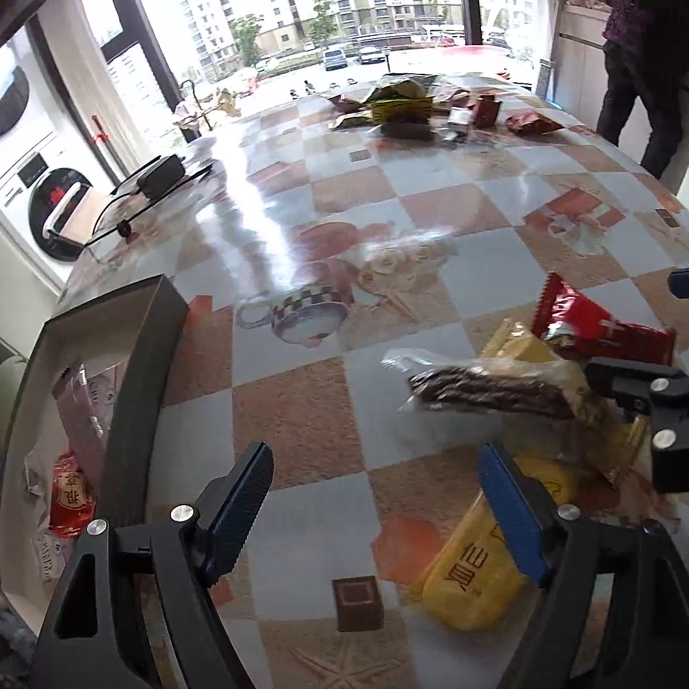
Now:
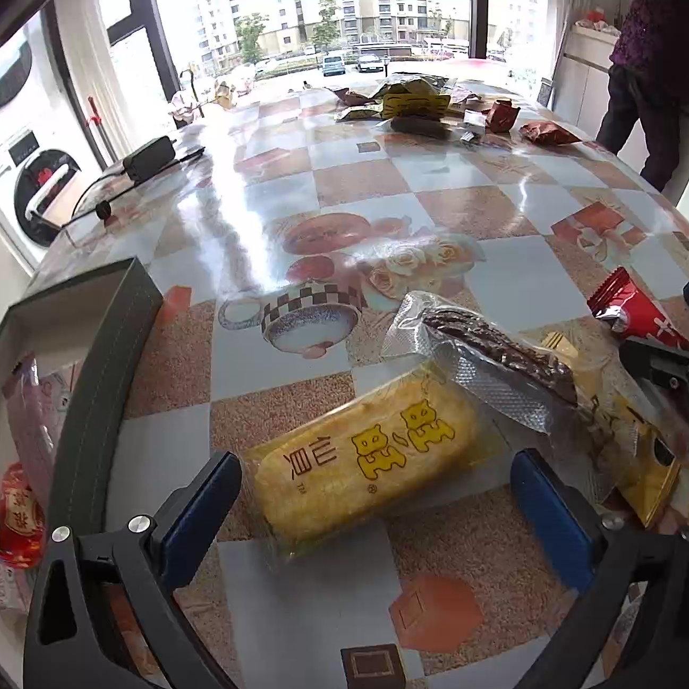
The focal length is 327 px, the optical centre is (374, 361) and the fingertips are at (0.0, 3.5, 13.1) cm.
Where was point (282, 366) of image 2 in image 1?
[287, 354]
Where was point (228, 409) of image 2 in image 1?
[246, 391]
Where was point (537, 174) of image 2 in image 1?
[516, 166]
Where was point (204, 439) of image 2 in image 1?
[228, 417]
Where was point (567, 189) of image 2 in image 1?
[545, 178]
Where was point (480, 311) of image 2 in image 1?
[450, 300]
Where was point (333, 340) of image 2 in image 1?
[328, 332]
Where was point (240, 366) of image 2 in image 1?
[255, 357]
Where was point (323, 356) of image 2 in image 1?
[319, 345]
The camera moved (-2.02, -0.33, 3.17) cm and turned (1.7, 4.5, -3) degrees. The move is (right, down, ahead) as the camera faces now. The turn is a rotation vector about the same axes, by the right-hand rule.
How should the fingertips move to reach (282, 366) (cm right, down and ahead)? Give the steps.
In image 1: (287, 354)
Lens distortion: small
With the camera's turn undone = (287, 354) rotated by (-1.7, -4.5, 3) degrees = (259, 358)
Disparity in x = 259 - 282 = -23 px
Pixels from centre = 259 - 374 = -115 px
Depth = (focal length * move right - pixels from centre * move ahead) / disparity = (327 * (-2.02) - (-115) * 3.17) / (-23) = (-660.54 - (-364.55)) / (-23) = -295.99 / (-23) = 12.9 cm
Right of the camera = (x - centre x) * depth / focal length = (282 - 374) * 12.9 / 327 = -3.6 cm
Down from the camera = (y - centre y) * depth / focal length = (366 - 361) * 12.9 / 327 = 0.2 cm
From the fingertips = (right, down, depth) - fingertips = (-3.6, 0.2, 12.9) - (0.0, 3.5, 13.1) = (-3.6, -3.3, -0.2) cm
Between the fingers? no
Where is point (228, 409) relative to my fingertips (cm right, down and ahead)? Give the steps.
In image 1: (246, 391)
Lens distortion: too large to triangulate
Depth by eye ≈ 12.9 cm
Right of the camera ≈ -6.3 cm
Down from the camera ≈ 2.0 cm
From the fingertips = (right, down, depth) - fingertips = (-6.3, 2.0, 12.9) - (0.0, 3.5, 13.1) = (-6.3, -1.5, -0.2) cm
Between the fingers? no
